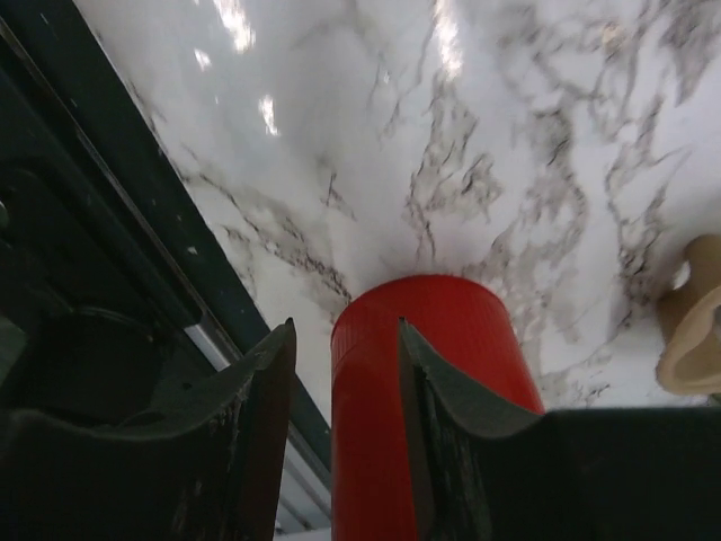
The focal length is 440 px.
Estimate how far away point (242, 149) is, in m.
0.179
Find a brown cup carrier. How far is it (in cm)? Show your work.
Location: (690, 365)
Endpoints: (688, 245), (688, 393)
Apparent size = 393 − 245 = 148 px
Actual size ≈ 8.2 cm
Distance = focal length × actual size / apparent size = 440 × 8.2 / 148 = 24.4 cm
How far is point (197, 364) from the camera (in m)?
0.263
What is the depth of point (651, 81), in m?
0.169
